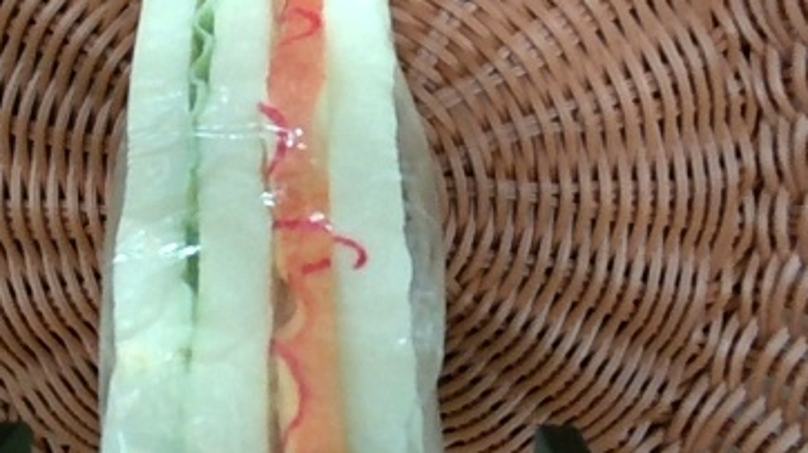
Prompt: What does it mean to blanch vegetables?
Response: Boil briefly, then chill in ice water

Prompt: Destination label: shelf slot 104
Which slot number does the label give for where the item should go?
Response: The label says it should go in slot 104.

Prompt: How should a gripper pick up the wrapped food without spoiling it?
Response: Gently, with a light squeeze

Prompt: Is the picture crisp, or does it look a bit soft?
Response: It looks a bit soft, with fine details slightly blurred.

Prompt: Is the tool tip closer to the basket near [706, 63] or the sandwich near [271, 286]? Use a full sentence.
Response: Weighing the basket near [706, 63] against the sandwich near [271, 286], the one closer to the hand is the sandwich.

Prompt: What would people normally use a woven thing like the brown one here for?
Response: It is normally used for holding, carrying or serving things such as food.

